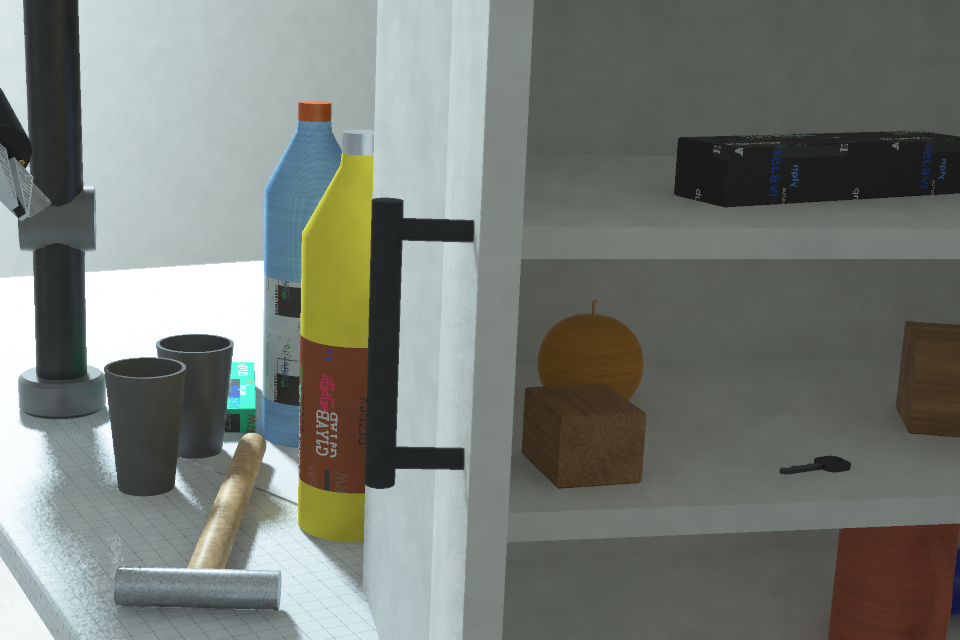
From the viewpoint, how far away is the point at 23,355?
1.618 metres

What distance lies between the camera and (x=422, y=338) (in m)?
0.808

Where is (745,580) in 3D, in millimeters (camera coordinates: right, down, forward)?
(191, 188, 1058)

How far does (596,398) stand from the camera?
0.819m

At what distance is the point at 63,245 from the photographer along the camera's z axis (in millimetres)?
1381

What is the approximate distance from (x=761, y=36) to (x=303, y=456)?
0.465 metres

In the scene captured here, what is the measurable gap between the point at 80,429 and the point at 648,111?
65.7cm

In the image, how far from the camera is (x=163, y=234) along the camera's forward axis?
4625 millimetres

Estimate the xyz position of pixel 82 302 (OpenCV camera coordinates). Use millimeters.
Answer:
(-381, -17, 1409)

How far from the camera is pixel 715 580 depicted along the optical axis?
1056 mm

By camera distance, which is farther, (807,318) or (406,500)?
(807,318)

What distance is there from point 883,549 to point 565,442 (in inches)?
10.06

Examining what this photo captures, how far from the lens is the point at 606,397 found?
0.822m

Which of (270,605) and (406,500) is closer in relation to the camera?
(406,500)

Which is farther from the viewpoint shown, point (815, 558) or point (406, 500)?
point (815, 558)

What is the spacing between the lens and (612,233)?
2.397 ft

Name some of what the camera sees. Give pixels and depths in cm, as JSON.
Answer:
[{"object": "hammer", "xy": [210, 554], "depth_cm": 103.5}, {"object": "block", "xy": [583, 435], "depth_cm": 78.9}]

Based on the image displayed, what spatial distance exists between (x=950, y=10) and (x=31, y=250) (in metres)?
0.846
